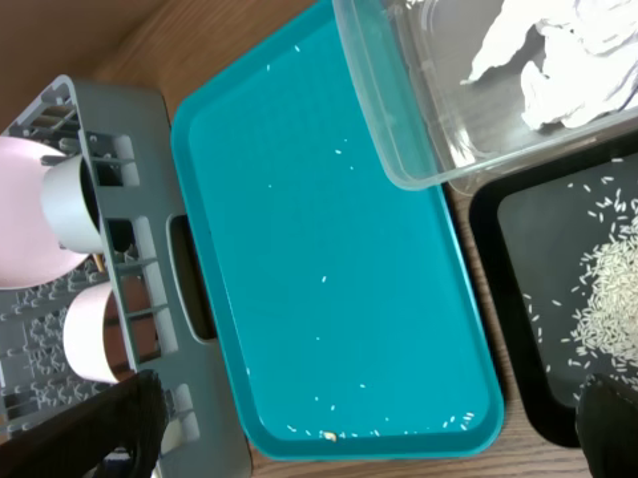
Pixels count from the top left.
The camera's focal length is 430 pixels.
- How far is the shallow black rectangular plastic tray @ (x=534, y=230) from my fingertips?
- That's about 0.261 metres.
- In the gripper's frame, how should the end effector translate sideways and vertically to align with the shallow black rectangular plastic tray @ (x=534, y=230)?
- It's 0.121 metres right and 0.058 metres down.
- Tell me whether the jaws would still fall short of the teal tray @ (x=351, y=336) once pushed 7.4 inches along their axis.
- Yes
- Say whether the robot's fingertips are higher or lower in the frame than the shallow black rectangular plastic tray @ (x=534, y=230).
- The robot's fingertips are lower in the frame.
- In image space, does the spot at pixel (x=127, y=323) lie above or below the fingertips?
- In the picture, the spot at pixel (x=127, y=323) is above the fingertips.
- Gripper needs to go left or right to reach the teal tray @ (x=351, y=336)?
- Going by the photo, left.
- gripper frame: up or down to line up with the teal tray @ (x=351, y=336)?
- Go down.
